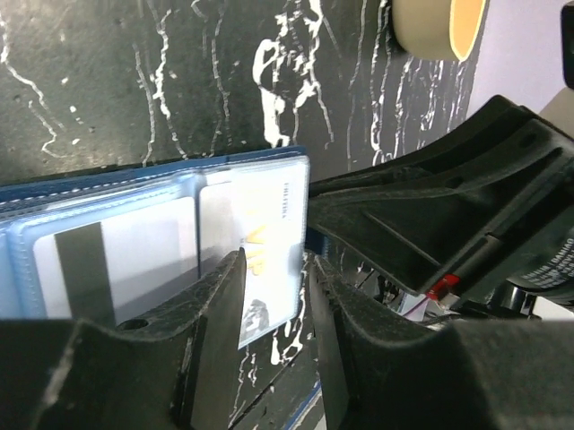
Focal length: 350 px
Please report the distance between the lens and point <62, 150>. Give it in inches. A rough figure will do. 4in
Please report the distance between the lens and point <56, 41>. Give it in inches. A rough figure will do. 4in
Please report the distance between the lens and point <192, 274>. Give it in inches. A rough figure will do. 5in
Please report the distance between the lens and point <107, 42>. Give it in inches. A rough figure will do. 4in
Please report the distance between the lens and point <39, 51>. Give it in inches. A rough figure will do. 4in
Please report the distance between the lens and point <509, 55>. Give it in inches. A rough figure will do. 22in
